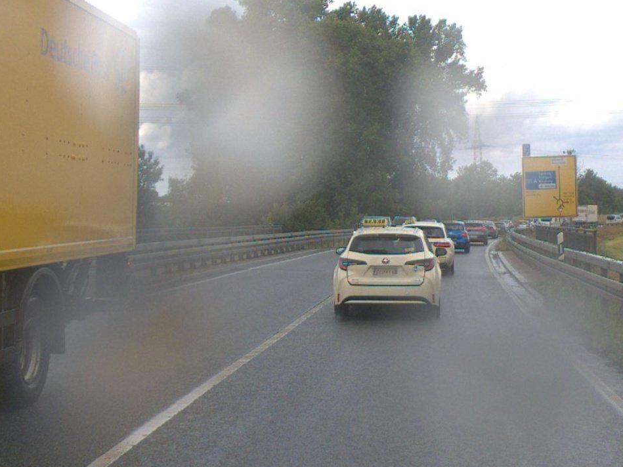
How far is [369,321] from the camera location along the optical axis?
16.9 m

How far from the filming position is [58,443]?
7.56 meters

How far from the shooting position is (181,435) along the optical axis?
25.8 ft

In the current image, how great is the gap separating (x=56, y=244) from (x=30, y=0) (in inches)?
76.1

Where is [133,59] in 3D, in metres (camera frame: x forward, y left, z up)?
(11.26, 1.84, 1.73)

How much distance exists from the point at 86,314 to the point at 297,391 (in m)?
2.09

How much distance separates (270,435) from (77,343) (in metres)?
3.04

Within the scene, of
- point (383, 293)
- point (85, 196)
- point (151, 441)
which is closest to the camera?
point (151, 441)

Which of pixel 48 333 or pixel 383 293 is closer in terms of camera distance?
pixel 48 333

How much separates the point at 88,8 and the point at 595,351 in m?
7.19

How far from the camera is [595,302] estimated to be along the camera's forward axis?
1919cm

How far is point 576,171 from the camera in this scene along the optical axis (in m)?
78.3

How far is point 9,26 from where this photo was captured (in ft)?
26.2

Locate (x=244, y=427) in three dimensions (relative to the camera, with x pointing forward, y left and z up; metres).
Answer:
(8.02, 0.49, -1.38)

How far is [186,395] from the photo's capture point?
968 centimetres

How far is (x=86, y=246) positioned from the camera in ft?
32.3

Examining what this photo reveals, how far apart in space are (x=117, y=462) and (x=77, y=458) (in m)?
0.32

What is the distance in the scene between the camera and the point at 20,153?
8238 mm

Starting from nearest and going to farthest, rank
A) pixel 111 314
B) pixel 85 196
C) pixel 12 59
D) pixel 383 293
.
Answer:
pixel 12 59, pixel 85 196, pixel 111 314, pixel 383 293

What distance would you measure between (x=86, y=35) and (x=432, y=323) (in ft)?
27.4

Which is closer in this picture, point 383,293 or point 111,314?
point 111,314

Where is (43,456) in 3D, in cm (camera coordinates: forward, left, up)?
(702, 170, -136)

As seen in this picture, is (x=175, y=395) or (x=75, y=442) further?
(x=175, y=395)
